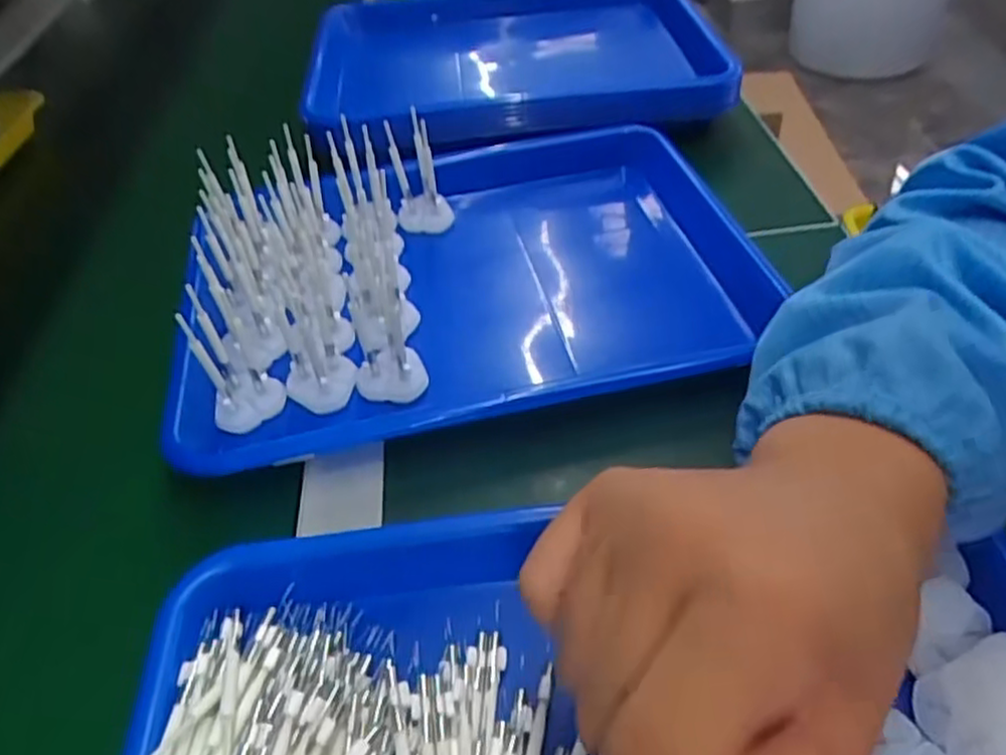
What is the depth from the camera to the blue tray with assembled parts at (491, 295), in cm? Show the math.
Opposite edges: (165, 405), (779, 275)
Physical size parallel to the image plane ≈ 38.3 cm
Apparent size = √((779 − 165)² + (405 − 275)²) = 628 px
Focal length ≈ 720 px
Distance from the camera = focal length × physical size ÷ apparent size = 720 × 38.3 ÷ 628 = 43.9 cm
